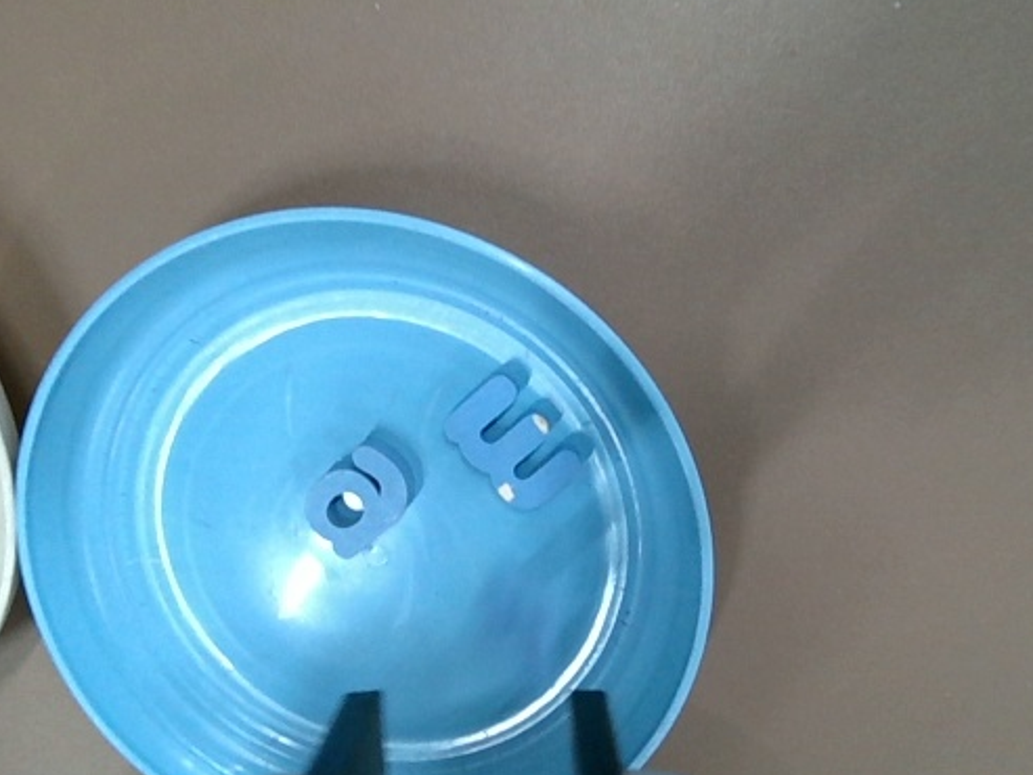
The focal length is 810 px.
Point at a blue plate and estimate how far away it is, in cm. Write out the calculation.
Location: (338, 455)
Endpoints: (28, 427), (705, 639)
Apparent size = √((705 − 28)² + (639 − 427)²) = 709 px
Real size ≈ 19.5 cm
Distance = focal length × real size ÷ apparent size = 810 × 19.5 ÷ 709 = 22.3 cm
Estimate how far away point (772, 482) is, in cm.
23.4
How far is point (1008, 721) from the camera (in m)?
0.246
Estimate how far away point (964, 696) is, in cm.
24.6
